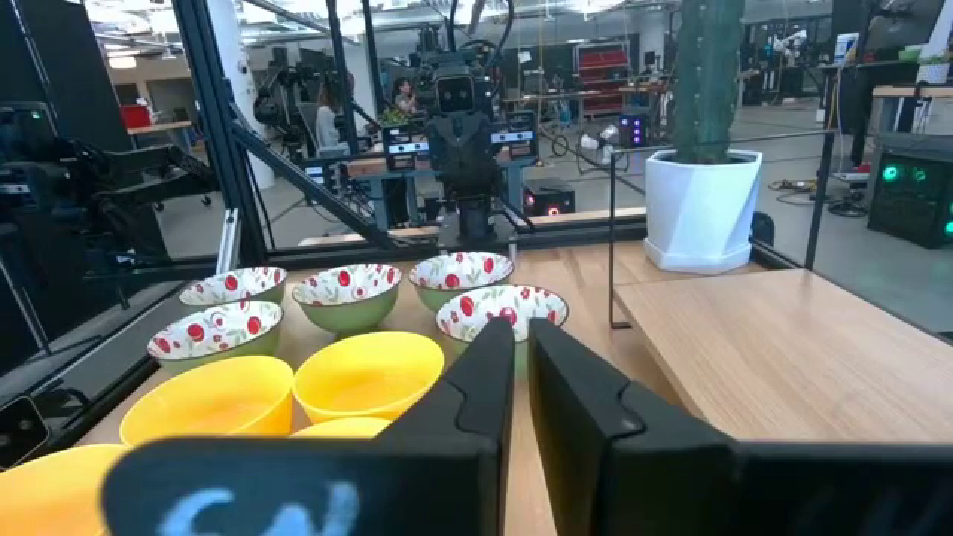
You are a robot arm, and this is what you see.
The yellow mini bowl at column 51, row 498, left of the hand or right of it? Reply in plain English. To center on the yellow mini bowl at column 51, row 498, the arm must translate left.
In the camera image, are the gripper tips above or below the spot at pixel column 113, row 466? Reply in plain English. In the camera image, the gripper tips are above the spot at pixel column 113, row 466.
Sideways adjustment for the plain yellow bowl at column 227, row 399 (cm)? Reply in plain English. Seen from the wrist camera, the plain yellow bowl at column 227, row 399 is offset from the fingertips by 23.8 centimetres to the left.
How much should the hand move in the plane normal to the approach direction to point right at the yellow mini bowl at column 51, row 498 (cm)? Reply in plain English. To line the gripper up with the yellow mini bowl at column 51, row 498 in its own frame, it should move 29.5 centimetres to the left and 20.4 centimetres down.
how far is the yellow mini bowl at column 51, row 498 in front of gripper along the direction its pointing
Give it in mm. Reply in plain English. The yellow mini bowl at column 51, row 498 lies ahead of the gripper tips, along the gripper axis, by 150 millimetres.
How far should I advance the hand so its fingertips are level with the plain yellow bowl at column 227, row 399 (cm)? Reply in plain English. Along the tool axis, the plain yellow bowl at column 227, row 399 sits beyond the tool tip by 27.3 centimetres.
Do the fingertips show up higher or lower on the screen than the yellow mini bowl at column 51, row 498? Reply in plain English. In the image, the fingertips appear higher than the yellow mini bowl at column 51, row 498.
